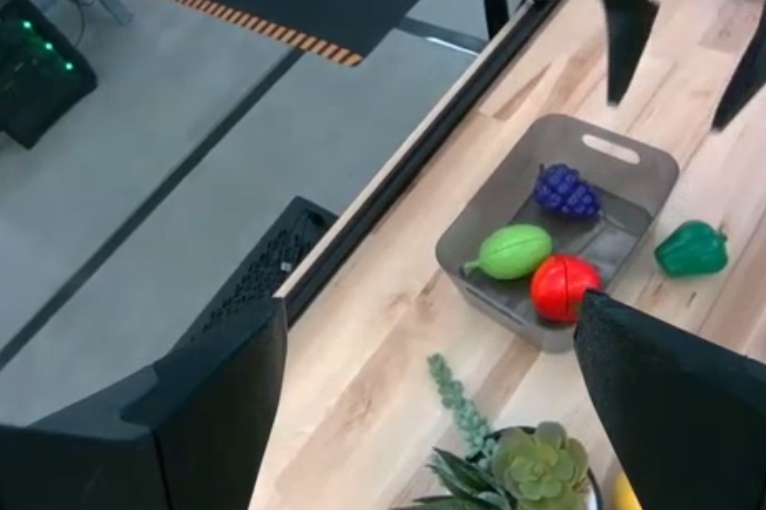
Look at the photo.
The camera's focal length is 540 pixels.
(1) Can you estimate how wide the light green round fruit actually is? Use inches. Answer in JSON.
Solution: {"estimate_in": 2.5}
(2) When you look at this picture and think about how far things are from the camera, which would you say is nearer, the dark green pepper or the potted plant? Answer in JSON.
Solution: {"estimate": "potted plant"}
(3) In the actual world, the light green round fruit at [517, 246] is how far from the dark green pepper at [692, 251]? Use inches. Answer in JSON.
Solution: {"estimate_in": 5.7}
(4) What's the distance to the light green round fruit from the camera position? Use inches. Answer in JSON.
Solution: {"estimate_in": 19.4}
